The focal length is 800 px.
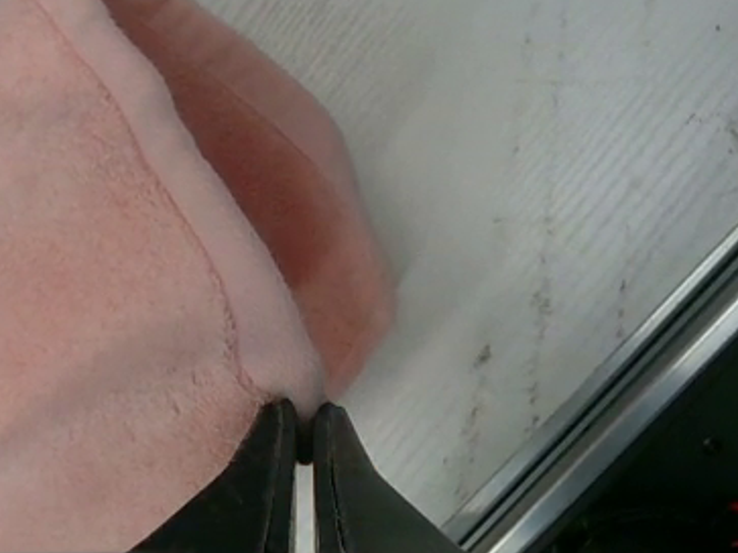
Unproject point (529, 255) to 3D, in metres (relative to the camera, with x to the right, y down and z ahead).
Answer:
(0.051, -0.006, 0.261)

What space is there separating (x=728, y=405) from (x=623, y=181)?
0.257ft

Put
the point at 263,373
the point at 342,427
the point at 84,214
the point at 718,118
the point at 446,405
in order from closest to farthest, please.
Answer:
1. the point at 342,427
2. the point at 263,373
3. the point at 84,214
4. the point at 718,118
5. the point at 446,405

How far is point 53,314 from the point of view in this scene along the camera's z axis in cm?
21.8

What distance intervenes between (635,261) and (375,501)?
18.5 cm

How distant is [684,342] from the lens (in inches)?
10.26

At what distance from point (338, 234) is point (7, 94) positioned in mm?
107

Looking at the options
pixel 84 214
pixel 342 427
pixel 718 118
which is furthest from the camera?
pixel 718 118

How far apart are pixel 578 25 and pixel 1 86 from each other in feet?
0.559

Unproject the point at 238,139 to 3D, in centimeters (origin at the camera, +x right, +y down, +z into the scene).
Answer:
(-4.1, -4.3, 25.4)

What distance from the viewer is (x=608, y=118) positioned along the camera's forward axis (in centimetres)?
25.1

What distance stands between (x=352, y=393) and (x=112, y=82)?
0.129 meters

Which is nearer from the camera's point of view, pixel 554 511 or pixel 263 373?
pixel 263 373

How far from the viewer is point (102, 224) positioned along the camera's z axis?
0.692ft

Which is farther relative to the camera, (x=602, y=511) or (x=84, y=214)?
(x=602, y=511)

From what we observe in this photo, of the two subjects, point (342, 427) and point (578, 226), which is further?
point (578, 226)

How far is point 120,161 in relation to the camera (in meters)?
0.209

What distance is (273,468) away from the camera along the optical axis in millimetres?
108

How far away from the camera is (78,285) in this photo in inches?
8.43

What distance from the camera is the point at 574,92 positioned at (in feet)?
0.822

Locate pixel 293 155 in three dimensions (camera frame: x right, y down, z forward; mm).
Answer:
(-24, -38, 256)

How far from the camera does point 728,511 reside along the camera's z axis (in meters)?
0.263

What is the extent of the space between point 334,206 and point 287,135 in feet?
0.088
